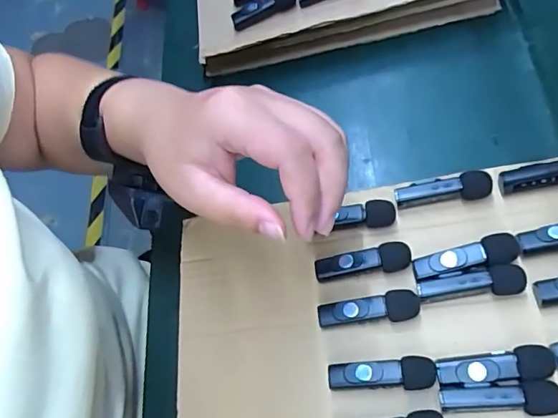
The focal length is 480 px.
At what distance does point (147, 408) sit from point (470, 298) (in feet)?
0.833

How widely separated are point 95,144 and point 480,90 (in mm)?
326

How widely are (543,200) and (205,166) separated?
0.762ft

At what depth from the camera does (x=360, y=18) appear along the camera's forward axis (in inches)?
17.60

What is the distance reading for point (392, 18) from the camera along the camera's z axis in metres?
0.453

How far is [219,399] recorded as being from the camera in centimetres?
32.0

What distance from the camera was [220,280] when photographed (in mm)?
357

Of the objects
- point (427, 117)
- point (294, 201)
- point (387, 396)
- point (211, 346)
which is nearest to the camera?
point (294, 201)

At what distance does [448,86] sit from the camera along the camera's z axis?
43.9cm

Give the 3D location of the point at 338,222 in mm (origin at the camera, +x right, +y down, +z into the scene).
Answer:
(43, 10, 343)

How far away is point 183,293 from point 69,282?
0.088 m

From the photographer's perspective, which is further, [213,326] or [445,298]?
[213,326]

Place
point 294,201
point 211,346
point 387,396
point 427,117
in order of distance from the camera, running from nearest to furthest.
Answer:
point 294,201 → point 387,396 → point 211,346 → point 427,117

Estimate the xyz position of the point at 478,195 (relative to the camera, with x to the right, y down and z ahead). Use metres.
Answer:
(0.139, -0.010, 0.334)

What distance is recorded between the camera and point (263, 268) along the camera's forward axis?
35.5cm

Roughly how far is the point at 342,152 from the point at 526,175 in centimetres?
15.7

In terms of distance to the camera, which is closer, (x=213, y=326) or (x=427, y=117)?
(x=213, y=326)

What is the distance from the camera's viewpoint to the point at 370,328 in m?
0.320

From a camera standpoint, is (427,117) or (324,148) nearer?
(324,148)

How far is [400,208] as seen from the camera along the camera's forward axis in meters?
0.346

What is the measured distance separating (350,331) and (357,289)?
30 millimetres

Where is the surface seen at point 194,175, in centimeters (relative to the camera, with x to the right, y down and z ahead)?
(-4.3, -1.7, 24.3)

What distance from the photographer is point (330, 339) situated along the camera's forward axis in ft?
1.059
